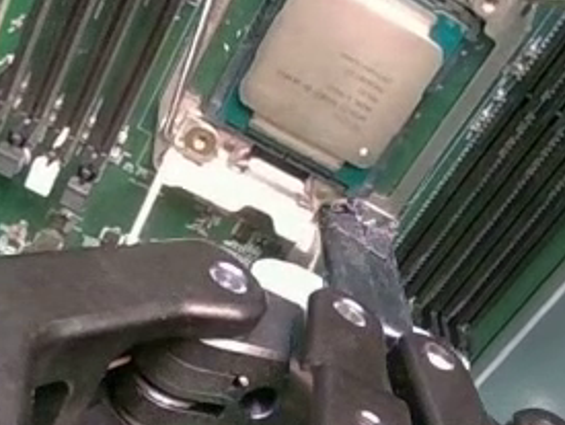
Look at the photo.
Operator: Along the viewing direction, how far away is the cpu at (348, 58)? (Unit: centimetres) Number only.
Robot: 21.5
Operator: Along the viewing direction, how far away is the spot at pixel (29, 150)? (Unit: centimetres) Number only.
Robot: 22.5
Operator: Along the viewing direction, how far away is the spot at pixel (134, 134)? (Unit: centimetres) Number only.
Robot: 23.5
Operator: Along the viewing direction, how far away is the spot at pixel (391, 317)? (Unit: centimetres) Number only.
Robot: 13.5
